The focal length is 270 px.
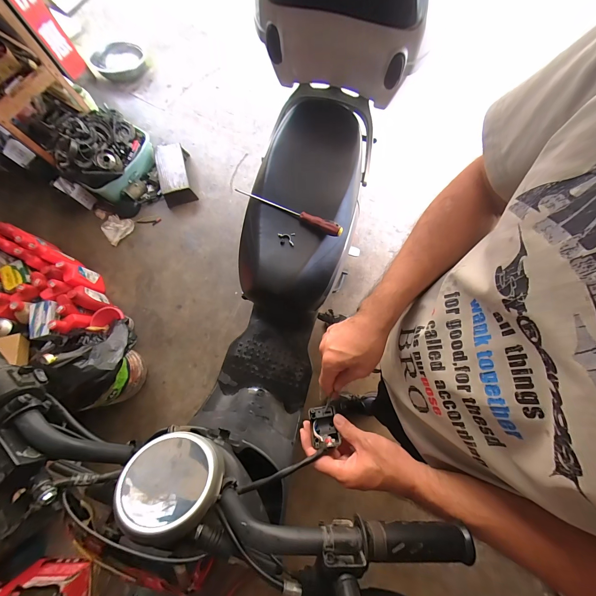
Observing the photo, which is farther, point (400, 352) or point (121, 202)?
point (121, 202)

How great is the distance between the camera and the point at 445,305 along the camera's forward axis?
30.8 cm

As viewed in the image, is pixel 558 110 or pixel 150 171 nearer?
pixel 558 110

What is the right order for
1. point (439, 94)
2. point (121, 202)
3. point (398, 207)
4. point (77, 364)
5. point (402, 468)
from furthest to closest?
point (121, 202) > point (398, 207) > point (77, 364) > point (439, 94) > point (402, 468)

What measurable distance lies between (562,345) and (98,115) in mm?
2245

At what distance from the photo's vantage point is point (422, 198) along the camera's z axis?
4.632 feet

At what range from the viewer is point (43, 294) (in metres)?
1.341

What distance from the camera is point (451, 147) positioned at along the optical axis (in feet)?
3.574

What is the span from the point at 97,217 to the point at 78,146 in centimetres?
43.0

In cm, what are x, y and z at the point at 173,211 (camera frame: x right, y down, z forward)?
(-82.9, -57.5, 179.3)

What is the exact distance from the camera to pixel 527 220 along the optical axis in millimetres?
210

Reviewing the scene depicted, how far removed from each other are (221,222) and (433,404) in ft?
5.310

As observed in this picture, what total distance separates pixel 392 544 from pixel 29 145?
7.647ft

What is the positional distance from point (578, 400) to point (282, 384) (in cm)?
97.8

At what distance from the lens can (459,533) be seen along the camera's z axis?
28.3 cm

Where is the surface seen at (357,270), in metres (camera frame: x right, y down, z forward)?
(0.351, -0.158, 1.572)

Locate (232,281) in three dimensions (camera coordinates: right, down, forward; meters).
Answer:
(-0.373, -0.096, 1.541)

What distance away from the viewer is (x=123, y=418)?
1385 millimetres

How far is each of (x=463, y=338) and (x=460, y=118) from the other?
1.024m

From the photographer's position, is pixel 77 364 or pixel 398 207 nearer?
pixel 77 364

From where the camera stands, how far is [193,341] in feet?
4.768

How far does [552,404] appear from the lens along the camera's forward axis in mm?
195

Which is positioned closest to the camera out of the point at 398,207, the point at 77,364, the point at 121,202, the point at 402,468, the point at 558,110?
the point at 558,110
